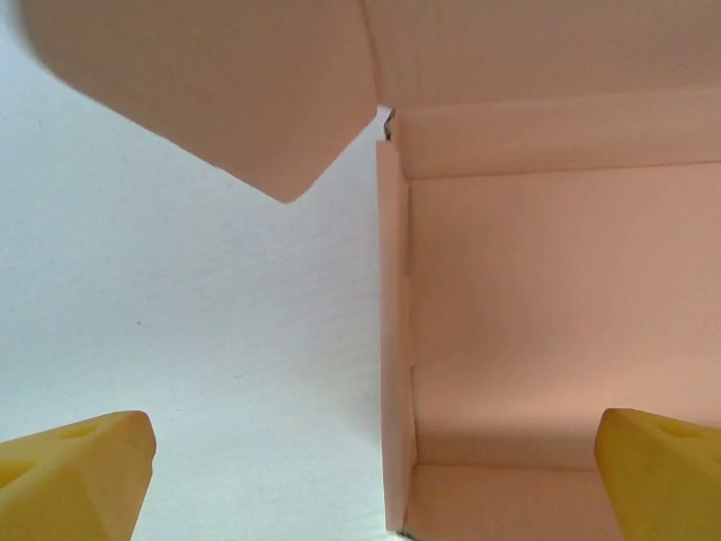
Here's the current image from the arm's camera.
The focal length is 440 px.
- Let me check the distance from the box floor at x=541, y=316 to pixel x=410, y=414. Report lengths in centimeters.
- 5.5 cm
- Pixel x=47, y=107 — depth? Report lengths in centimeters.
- 18.6 cm
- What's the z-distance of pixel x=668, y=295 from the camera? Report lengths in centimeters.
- 14.1 cm
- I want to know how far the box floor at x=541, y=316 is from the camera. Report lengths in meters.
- 0.148 m
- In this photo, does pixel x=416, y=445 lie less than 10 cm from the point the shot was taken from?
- No
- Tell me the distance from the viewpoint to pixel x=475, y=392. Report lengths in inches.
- 5.9 in
